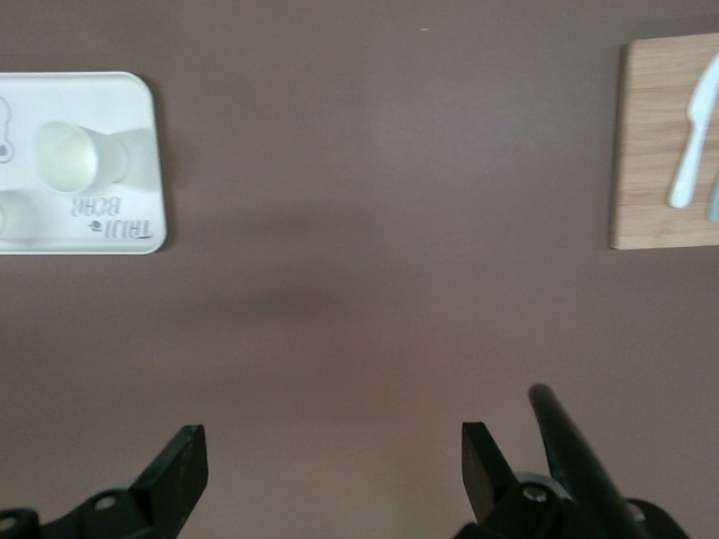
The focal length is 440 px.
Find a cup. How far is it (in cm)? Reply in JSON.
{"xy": [75, 157], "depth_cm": 53.0}
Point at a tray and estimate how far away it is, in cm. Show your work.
Position in the image: (116, 218)
Edges: (83, 73), (83, 253)
Size in pixels = 253 - 73 = 180 px
Actual size ≈ 22.3 cm
Depth = focal length · actual size / size in pixels = 440 · 22.3 / 180 = 54.5 cm
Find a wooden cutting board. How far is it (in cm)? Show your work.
Position in the image: (665, 67)
Edges: (665, 38), (665, 246)
Size in pixels = 246 - 38 = 208 px
Actual size ≈ 23.6 cm
Depth = focal length · actual size / size in pixels = 440 · 23.6 / 208 = 49.9 cm
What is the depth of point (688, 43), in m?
0.477
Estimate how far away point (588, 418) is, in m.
0.603
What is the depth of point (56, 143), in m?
0.516
